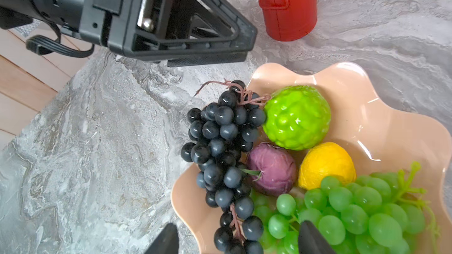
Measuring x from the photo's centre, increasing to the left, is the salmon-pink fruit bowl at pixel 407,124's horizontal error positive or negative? negative
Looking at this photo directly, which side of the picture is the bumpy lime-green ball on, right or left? right
